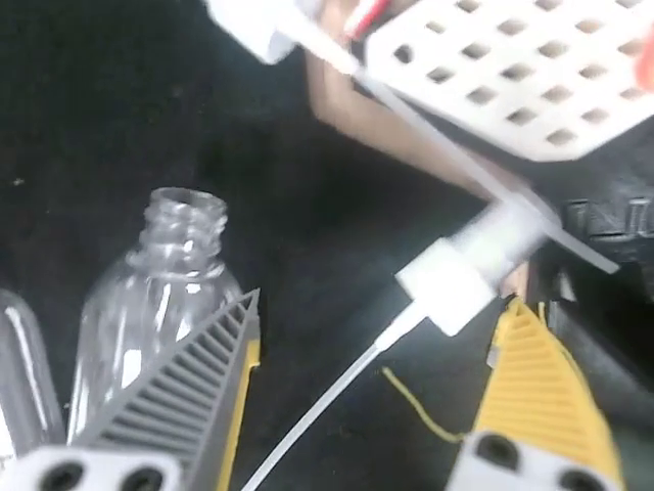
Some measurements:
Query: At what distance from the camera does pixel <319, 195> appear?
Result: around 14.5 cm
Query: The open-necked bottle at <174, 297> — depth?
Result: around 12.5 cm
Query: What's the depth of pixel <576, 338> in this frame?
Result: around 13.2 cm
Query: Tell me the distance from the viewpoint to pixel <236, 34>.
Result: around 11.3 cm
